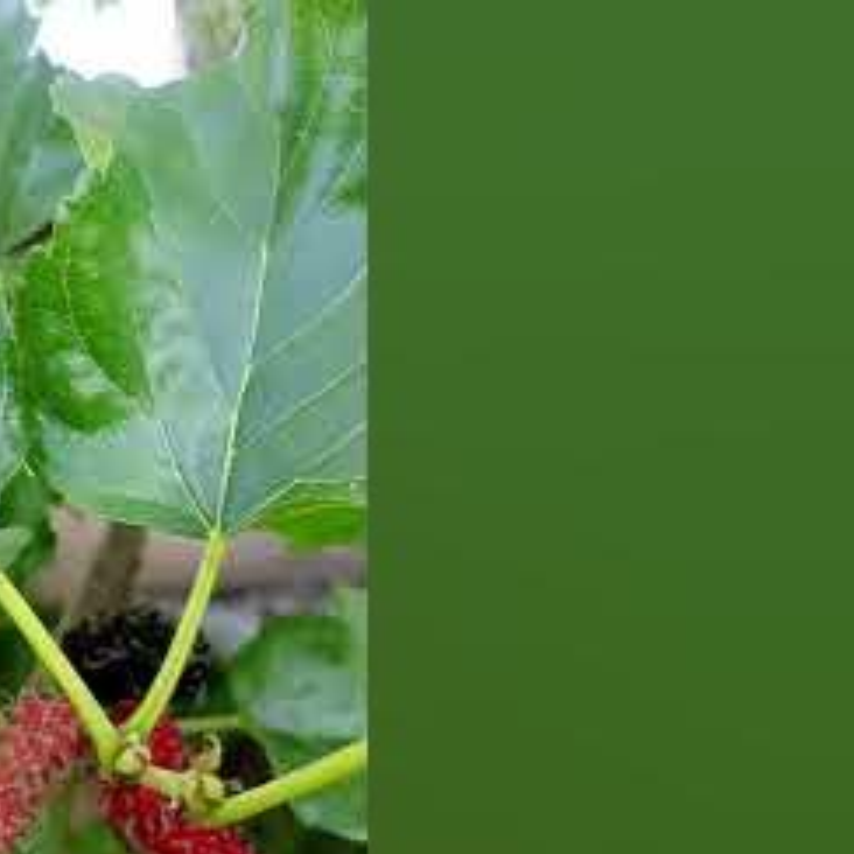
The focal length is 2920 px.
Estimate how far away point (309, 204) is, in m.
0.302
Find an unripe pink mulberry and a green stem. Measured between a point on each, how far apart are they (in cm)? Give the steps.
Unripe pink mulberry: at (183, 838), depth ~ 31.8 cm
Green stem: at (180, 638), depth ~ 31.6 cm
Difference in the image plane ~ 2.2 cm
Depth difference = 31.8 - 31.6 = 0.2 cm
Distance = sqrt(difference in the image plane**2 + depth difference**2) = sqrt(2.2**2 + 0.2**2) = 2.2 cm
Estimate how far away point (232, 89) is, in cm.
30.2
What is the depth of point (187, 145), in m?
0.300
